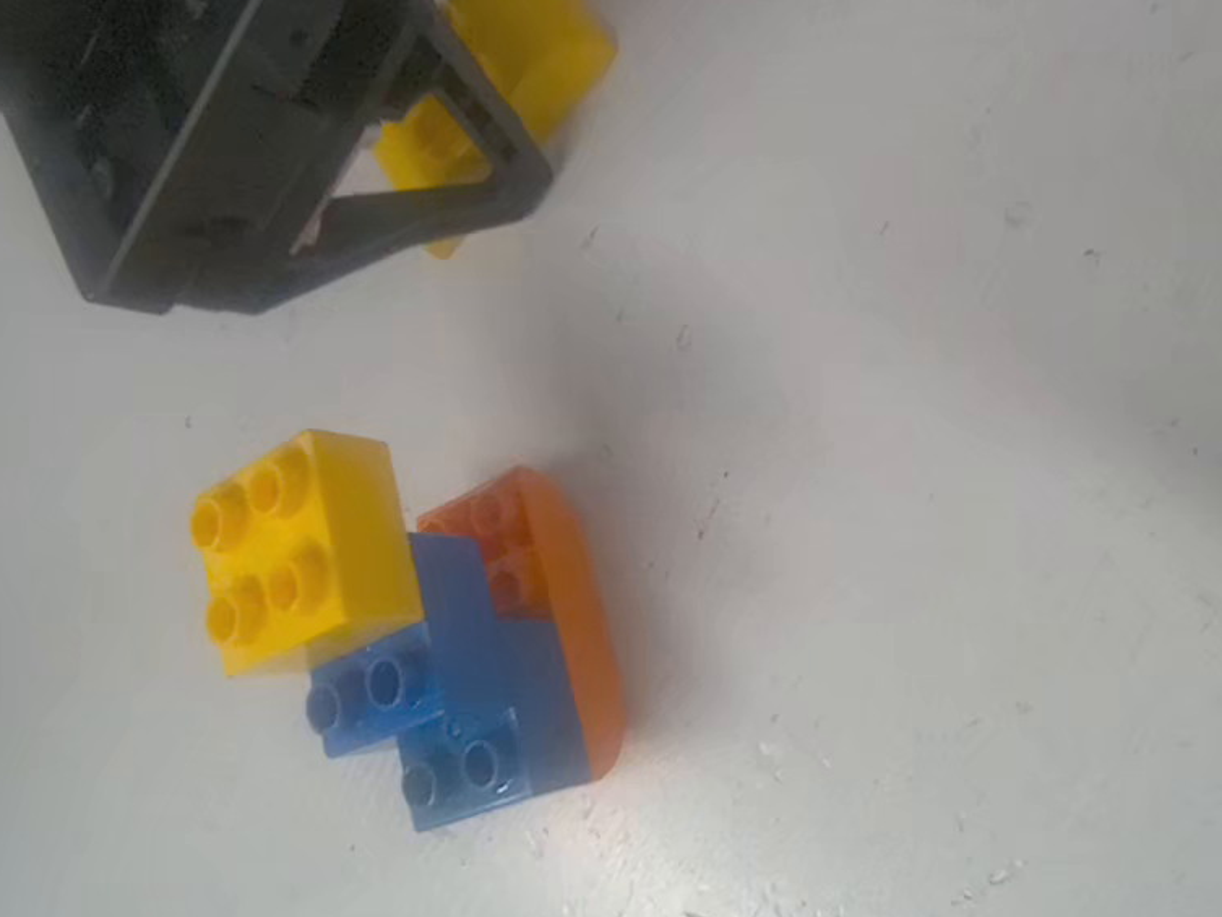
Query: From the camera's view, to catch the studded yellow brick at pixel [296, 525] before it topples sideways into the orange oblong brick at pixel [523, 525], put the support on its right or left side?
Result: right
Query: In a mirrored, selfie-style preview of this shot, which way from the small blue brick at pixel [490, 755] is the studded yellow brick at pixel [296, 525]: right or left?
Result: right
